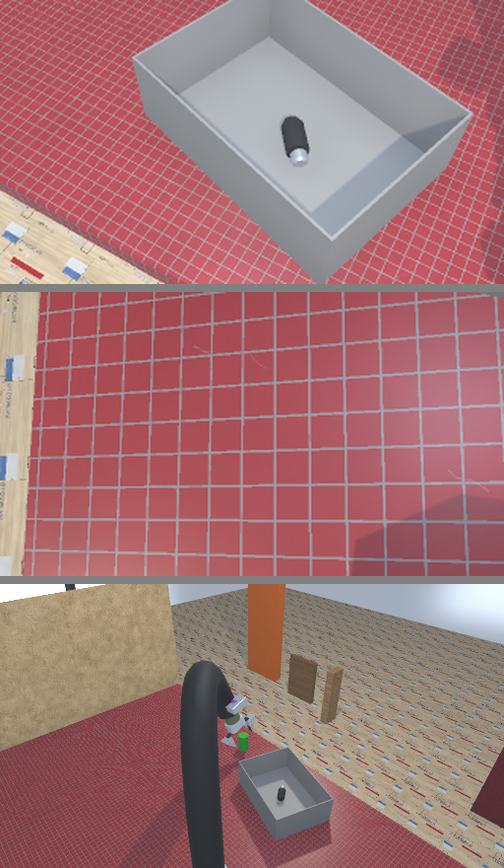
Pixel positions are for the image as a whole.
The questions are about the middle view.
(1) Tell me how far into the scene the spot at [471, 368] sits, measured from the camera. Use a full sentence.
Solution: The spot at [471, 368] is at a depth of 21.9 centimeters.
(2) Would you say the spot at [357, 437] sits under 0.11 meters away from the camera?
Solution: No
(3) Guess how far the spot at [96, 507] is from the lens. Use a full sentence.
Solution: The spot at [96, 507] lies at roughly 25.0 centimeters from the camera.
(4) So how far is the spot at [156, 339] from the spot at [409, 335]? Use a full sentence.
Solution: As the crow flies, the spot at [156, 339] to the spot at [409, 335] is 9.4 centimeters.
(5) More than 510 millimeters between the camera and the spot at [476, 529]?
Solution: No
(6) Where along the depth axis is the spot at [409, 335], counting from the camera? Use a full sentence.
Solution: In this image, the depth of the spot at [409, 335] is roughly 22.6 centimeters.
